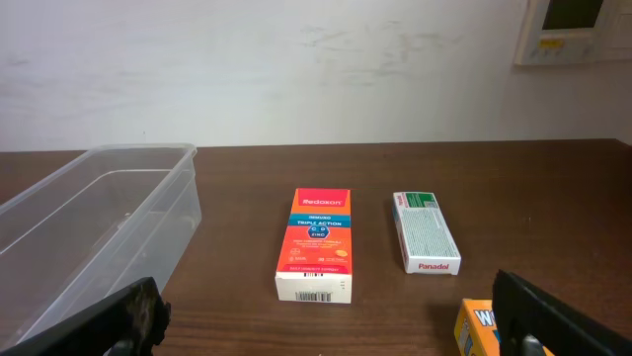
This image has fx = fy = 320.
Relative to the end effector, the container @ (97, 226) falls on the left.
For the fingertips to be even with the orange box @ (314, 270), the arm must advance 15 cm.
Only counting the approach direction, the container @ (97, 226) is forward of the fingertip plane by 26 cm.
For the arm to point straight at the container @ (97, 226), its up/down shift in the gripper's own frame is 15 cm down.
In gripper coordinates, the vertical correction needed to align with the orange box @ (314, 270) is 12 cm down.
